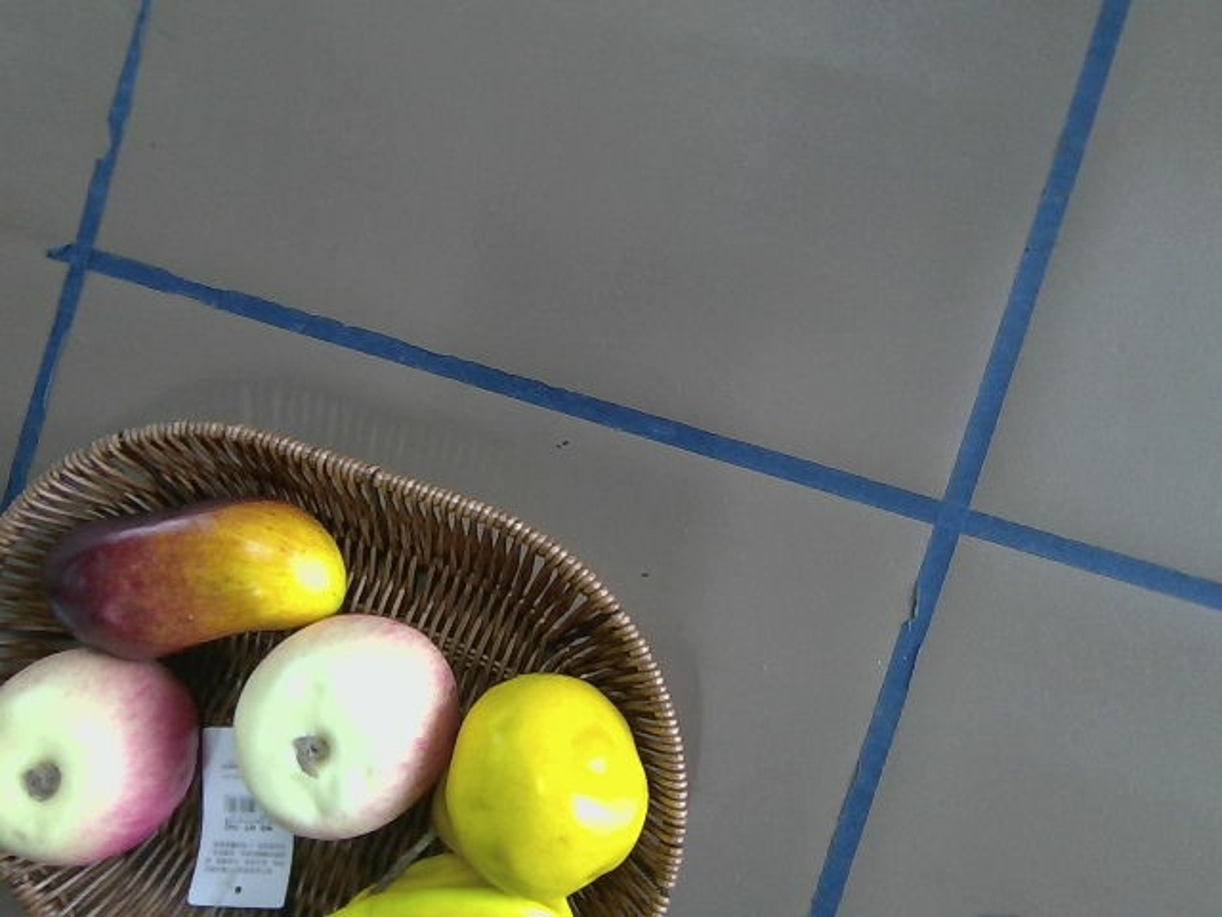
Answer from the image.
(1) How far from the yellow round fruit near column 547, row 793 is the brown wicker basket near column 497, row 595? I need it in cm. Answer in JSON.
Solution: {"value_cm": 9.3}
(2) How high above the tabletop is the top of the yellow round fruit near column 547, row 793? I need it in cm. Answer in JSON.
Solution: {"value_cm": 8.0}
